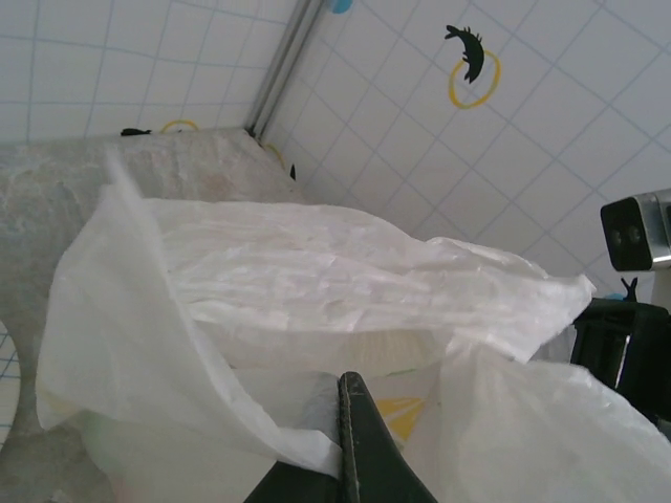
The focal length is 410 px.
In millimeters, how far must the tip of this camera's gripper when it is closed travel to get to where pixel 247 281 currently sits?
99

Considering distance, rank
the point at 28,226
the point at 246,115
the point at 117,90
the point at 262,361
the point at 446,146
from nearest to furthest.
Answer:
1. the point at 262,361
2. the point at 28,226
3. the point at 117,90
4. the point at 446,146
5. the point at 246,115

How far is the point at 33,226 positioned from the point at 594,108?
66.5 centimetres

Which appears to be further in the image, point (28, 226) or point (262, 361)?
point (28, 226)

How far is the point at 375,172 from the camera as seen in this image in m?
0.709

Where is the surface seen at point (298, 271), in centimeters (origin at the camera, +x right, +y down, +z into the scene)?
(-1.7, 0.9, 19.5)

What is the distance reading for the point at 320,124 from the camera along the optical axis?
29.32 inches

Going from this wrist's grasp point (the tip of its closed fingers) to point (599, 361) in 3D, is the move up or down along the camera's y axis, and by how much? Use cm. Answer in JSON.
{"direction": "down", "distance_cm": 2.7}

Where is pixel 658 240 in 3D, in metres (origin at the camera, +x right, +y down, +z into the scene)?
(0.170, -0.007, 0.213)

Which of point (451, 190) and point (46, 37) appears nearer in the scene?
point (46, 37)

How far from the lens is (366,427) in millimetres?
67

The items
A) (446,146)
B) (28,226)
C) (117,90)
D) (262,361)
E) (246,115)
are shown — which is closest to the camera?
(262,361)

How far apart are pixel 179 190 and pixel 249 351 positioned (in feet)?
1.458

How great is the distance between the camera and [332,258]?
0.677ft

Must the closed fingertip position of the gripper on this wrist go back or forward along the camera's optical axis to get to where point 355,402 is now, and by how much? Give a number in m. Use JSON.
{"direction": "back", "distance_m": 0.020}

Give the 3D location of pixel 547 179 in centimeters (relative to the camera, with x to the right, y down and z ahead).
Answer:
(29.5, -10.2, 56.4)

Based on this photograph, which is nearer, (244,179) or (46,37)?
(46,37)

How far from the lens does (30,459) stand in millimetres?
298

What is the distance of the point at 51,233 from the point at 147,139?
231mm

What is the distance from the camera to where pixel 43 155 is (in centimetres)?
48.8

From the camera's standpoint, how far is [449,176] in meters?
0.640

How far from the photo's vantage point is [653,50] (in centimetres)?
46.6

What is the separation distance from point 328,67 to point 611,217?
1.908 ft

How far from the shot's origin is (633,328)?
216mm

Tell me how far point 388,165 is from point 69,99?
0.464 meters

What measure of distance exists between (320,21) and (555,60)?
0.373 meters

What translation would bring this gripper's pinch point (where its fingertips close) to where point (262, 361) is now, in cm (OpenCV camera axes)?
(-3.3, 1.5, 8.6)
